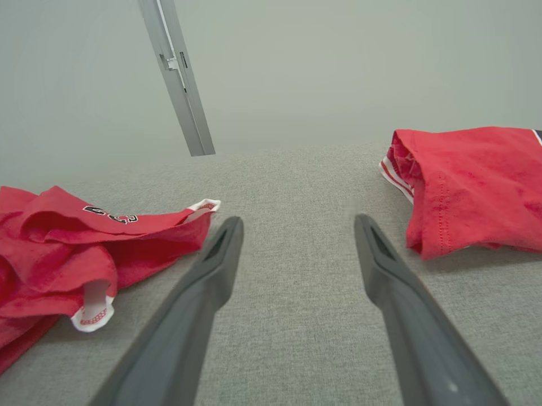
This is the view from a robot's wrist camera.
> How far from the camera would you say the spot at column 164, row 349 is?
2.5 in or so.
> Tell me how far into the scene the spot at column 530, row 262 sits, measured from the camera.
The camera is 7.9 in from the spot at column 530, row 262.
> For the log: distance between the spot at column 59, row 391 and the spot at column 530, row 262?
Roughly 14.0 in in a straight line.
> Along the viewing direction, how far away is the spot at column 257, row 157?
Close to 16.8 in.
> How far is the spot at column 176, row 361 from where the picture was taken?
Estimated at 2.5 in.
> Please give distance of the spot at column 164, row 349 from the spot at column 257, row 157.
Somewhere around 14.8 in.
> For this image, determine the depth of the spot at column 59, row 391.
Around 7.3 in.
> i need the depth for the spot at column 180, row 17
23.6 in or so.
